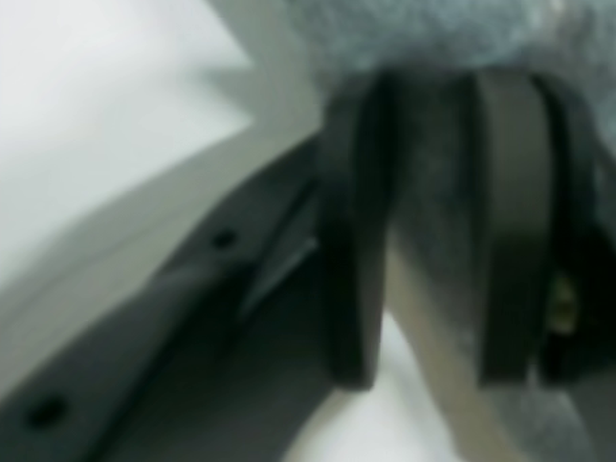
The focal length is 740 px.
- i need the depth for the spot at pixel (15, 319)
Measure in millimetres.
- 115 mm
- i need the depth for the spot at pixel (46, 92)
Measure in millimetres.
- 111 mm
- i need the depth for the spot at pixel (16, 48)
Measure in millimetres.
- 109 mm
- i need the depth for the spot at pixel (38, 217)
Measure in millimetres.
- 113 mm
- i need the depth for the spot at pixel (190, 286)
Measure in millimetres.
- 80 mm
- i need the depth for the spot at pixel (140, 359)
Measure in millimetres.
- 71 mm
